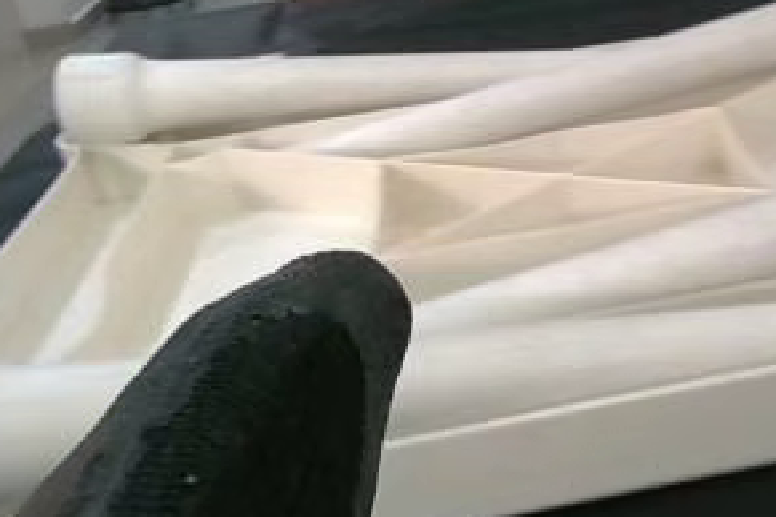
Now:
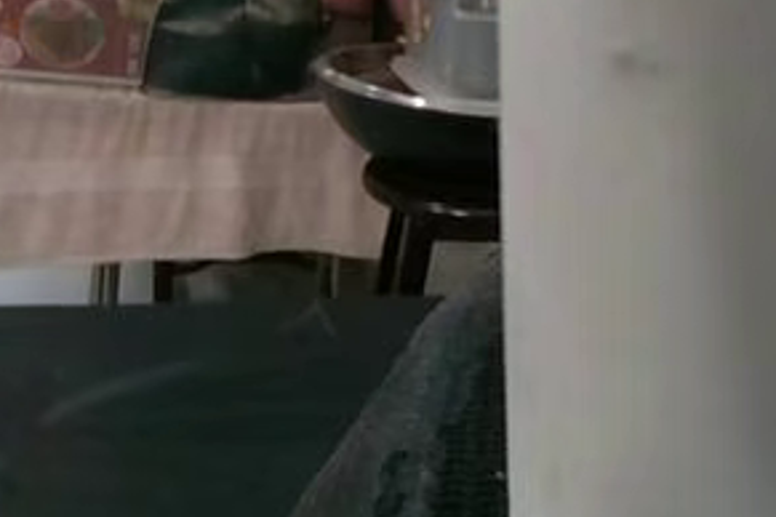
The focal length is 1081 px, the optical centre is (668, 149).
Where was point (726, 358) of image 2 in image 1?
out of view
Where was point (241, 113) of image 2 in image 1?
out of view
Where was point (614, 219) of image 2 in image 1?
out of view
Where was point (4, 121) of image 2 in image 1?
out of view
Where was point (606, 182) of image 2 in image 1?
out of view
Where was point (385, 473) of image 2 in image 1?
on the gripper
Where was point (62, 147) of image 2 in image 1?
out of view
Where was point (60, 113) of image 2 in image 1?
out of view
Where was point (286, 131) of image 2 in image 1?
out of view
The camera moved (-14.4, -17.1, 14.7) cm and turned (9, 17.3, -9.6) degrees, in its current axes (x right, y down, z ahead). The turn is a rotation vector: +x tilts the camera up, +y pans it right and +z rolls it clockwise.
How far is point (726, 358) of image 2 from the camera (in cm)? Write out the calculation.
In image 1: out of view, so can't triangulate
Depth by eye: about 5.4 cm
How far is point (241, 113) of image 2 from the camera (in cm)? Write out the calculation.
In image 1: out of view, so can't triangulate
Depth by eye: about 126.4 cm
